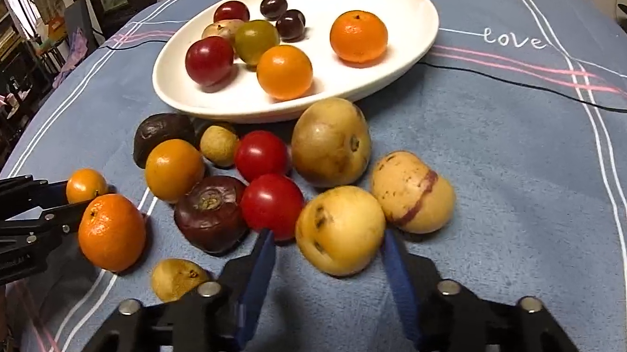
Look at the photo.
> Is the 1 inch opening of the gripper too small for the spotted yellow fruit @ 341,230? Write 1 for yes and 0 for no.
1
> To place the small tan fruit @ 178,279 at the spotted yellow fruit @ 341,230, which direction across the image would it travel, left or right?
Right
